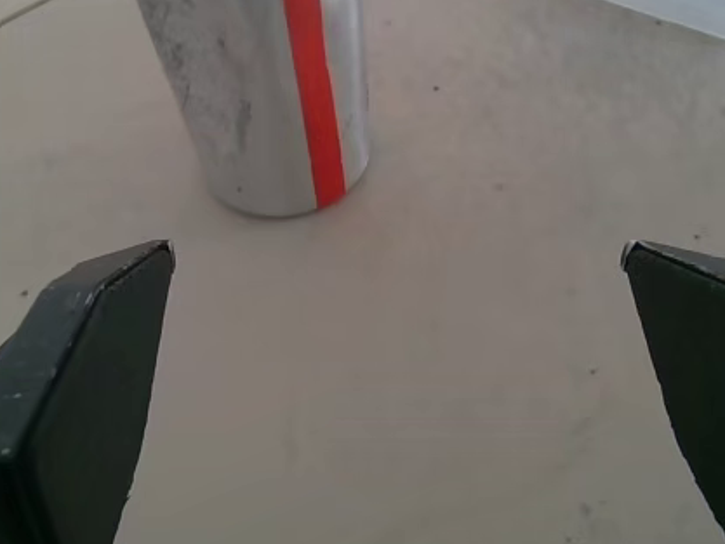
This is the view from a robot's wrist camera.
From where this photo was taken, how far away is the surface at 209,223 (millimeters)?
Answer:
roughly 186mm
Guess how far the surface at 23,268 is from the lens. Answer in millimeters.
Answer:
roughly 180mm
What's the camera's distance to the surface at 506,238 (millimeters)?
Answer:
roughly 175mm
For this image, determine the depth of the surface at 659,344. Answer in millimeters.
Answer:
roughly 97mm
Which of these is closer to the viewer: the surface at 383,404 or the surface at 499,18?
Answer:
the surface at 383,404
What distance separates the surface at 383,404 from the surface at 499,18 (millimeters)?
Answer:
roughly 147mm
In this picture, how far from the camera is the surface at 499,84 (millimeters)?
Answer:
roughly 211mm
